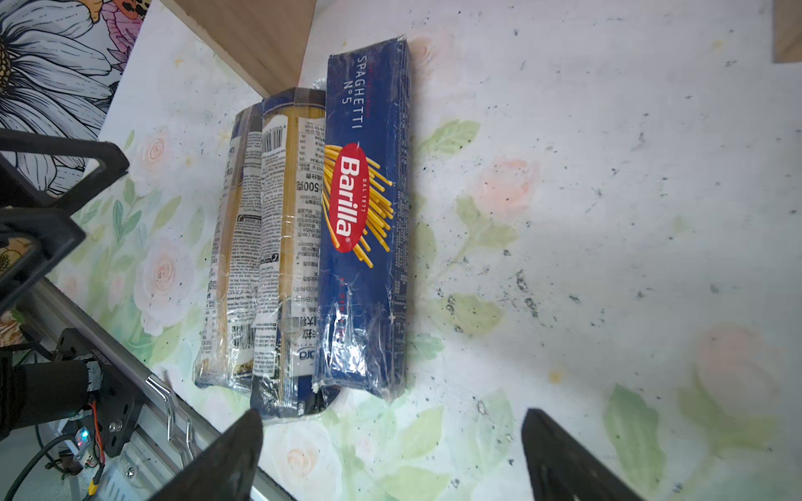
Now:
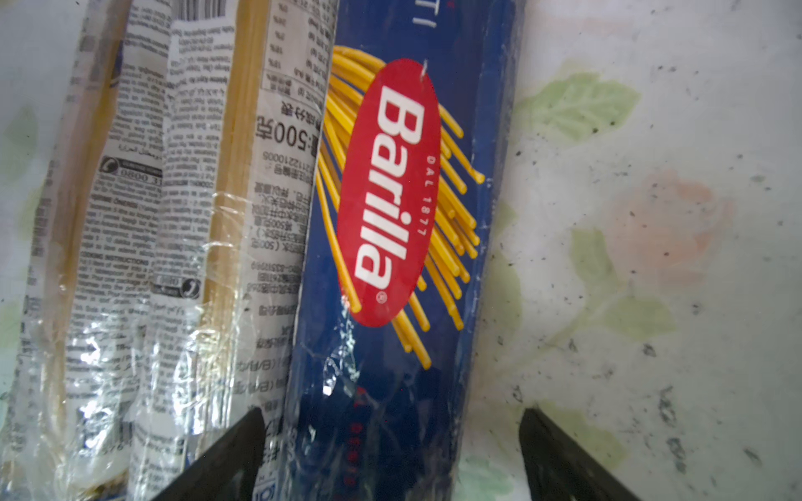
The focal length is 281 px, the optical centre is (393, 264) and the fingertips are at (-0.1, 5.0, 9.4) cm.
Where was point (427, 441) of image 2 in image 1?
[375, 300]
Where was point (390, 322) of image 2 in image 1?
[352, 249]
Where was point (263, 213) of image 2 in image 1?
[302, 221]
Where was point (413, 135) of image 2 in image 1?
[355, 172]
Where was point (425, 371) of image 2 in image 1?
[370, 269]
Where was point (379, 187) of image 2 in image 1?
[343, 196]
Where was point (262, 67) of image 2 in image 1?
[297, 162]
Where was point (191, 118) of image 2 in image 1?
[271, 189]
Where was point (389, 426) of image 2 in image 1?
[355, 293]
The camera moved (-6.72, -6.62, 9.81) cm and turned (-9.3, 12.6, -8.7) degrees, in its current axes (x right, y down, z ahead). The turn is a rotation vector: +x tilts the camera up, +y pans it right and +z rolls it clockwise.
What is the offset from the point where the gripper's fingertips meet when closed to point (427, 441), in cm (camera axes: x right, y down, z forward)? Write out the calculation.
In image 1: (375, 300)
Lens distortion: small
Without the rotation = (375, 300) rotated by (9.3, -12.6, 8.7) degrees = (309, 247)
Disparity in y = 247 - 441 = -194 px
Pixels from centre = 247 - 264 = -17 px
Depth = (focal length × move down - pixels from centre × move ahead) / disparity = (281 × (-6.62) - (-17) × 9.81) / (-194) = (-1860.22 - (-166.77)) / (-194) = -1693.45 / (-194) = 8.7 cm
Right of the camera ≈ 1.1 cm
Down from the camera ≈ 5.1 cm
Offset = (right, down, depth) - fingertips = (1.1, 5.1, 8.7) - (-0.1, 5.0, 9.4) = (1.2, 0.1, -0.7) cm
Between the fingers? yes
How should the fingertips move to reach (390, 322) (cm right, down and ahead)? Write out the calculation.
In image 1: (352, 249)
Lens distortion: small
Without the rotation = (352, 249) rotated by (9.3, -12.6, 8.7) degrees = (291, 189)
Disparity in y = 189 - 322 = -133 px
Pixels from centre = 189 - 264 = -75 px
Depth = (focal length × move down - pixels from centre × move ahead) / disparity = (281 × (-6.62) - (-75) × 9.81) / (-133) = (-1860.22 - (-735.75)) / (-133) = -1124.47 / (-133) = 8.5 cm
Right of the camera = (x - centre x) × depth / focal length = (390 - 393) × 8.5 / 281 = -0.1 cm
Down from the camera = (y - centre y) × depth / focal length = (322 - 264) × 8.5 / 281 = 1.8 cm
Offset = (right, down, depth) - fingertips = (-0.1, 1.8, 8.5) - (-0.1, 5.0, 9.4) = (0.0, -3.2, -0.9) cm
Between the fingers? no
